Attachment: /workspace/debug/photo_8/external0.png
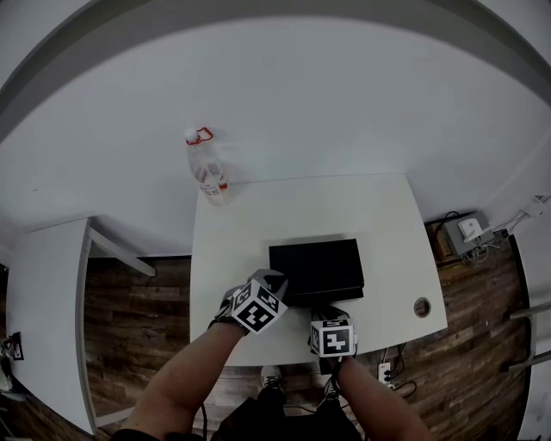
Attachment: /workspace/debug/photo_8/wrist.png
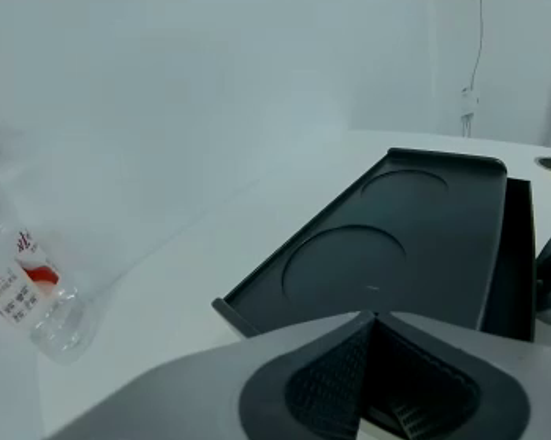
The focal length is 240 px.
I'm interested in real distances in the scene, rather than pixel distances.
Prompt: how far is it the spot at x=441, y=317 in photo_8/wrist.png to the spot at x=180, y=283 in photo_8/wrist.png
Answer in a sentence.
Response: Measured in 3D, the distance from the spot at x=441, y=317 in photo_8/wrist.png to the spot at x=180, y=283 in photo_8/wrist.png is 28.7 cm.

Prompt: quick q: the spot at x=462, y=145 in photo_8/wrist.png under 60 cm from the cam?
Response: Yes.

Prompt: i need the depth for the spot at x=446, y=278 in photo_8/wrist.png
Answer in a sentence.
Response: The camera is separated from the spot at x=446, y=278 in photo_8/wrist.png by 10.7 cm.

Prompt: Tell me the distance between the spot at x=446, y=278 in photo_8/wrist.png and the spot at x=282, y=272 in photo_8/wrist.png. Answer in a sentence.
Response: The segment joining the spot at x=446, y=278 in photo_8/wrist.png and the spot at x=282, y=272 in photo_8/wrist.png has a length of 10.3 cm.

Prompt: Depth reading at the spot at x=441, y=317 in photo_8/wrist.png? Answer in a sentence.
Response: The spot at x=441, y=317 in photo_8/wrist.png appears at a camera distance of 9.6 cm.

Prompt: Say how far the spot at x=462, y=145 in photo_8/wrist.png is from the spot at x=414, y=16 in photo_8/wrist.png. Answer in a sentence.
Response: The estimated distance from the spot at x=414, y=16 in photo_8/wrist.png to the spot at x=462, y=145 in photo_8/wrist.png is 81.6 cm.

